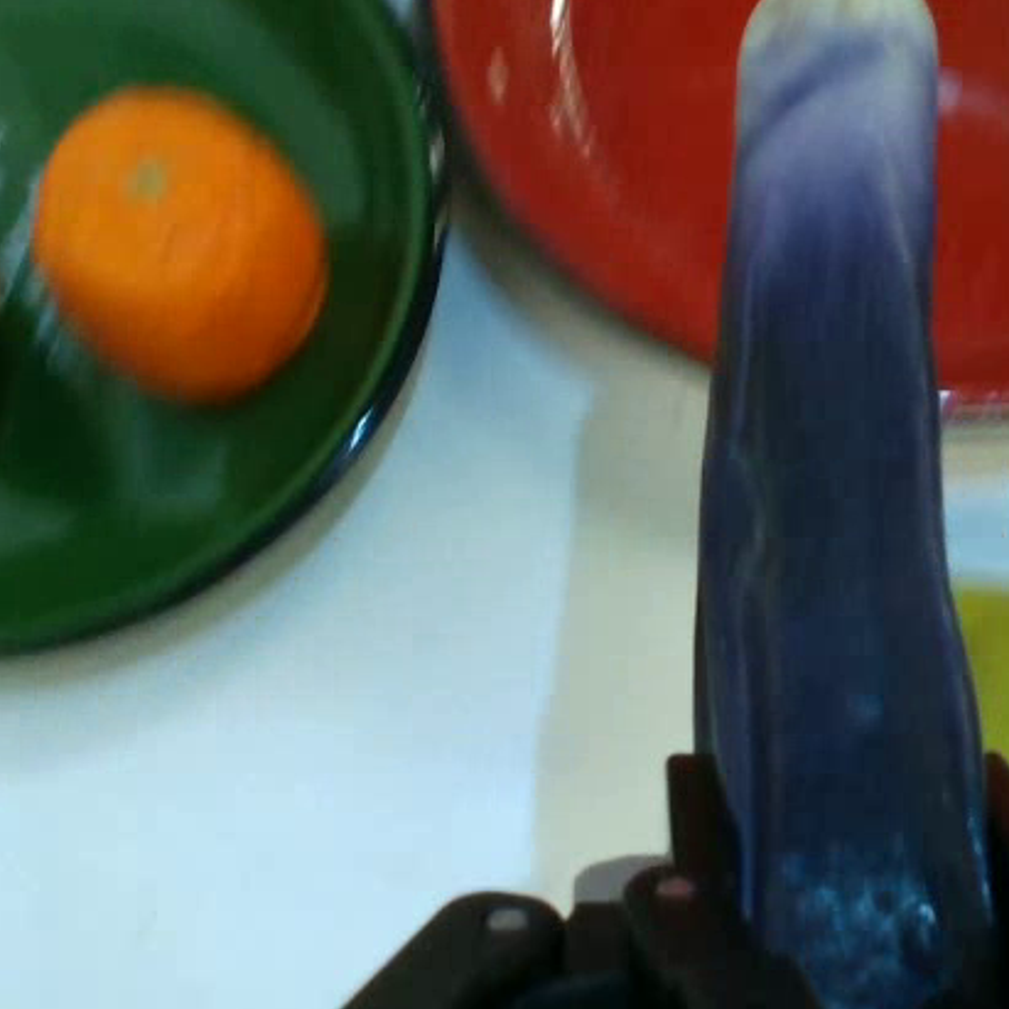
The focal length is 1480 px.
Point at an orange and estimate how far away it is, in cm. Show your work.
Position in the image: (180, 234)
Opposite edges: (83, 338), (274, 147)
Apparent size = √((274 − 83)² + (338 − 147)²) = 270 px
Real size ≈ 6.2 cm
Depth = focal length × real size ÷ apparent size = 1480 × 6.2 ÷ 270 = 34.0 cm
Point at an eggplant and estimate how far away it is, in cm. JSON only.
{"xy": [833, 688], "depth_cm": 15.7}
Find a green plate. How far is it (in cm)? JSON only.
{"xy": [42, 504], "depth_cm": 36.0}
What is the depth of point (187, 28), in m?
0.39
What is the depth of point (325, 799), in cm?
34.2
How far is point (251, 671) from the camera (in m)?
0.35
